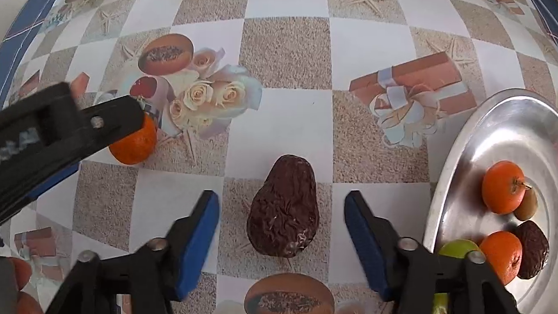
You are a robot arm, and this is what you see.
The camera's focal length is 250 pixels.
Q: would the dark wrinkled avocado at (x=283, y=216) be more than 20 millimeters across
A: Yep
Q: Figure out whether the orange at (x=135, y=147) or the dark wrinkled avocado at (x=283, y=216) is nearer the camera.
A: The dark wrinkled avocado
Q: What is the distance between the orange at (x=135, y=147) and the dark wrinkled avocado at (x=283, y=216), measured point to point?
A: 3.9 inches
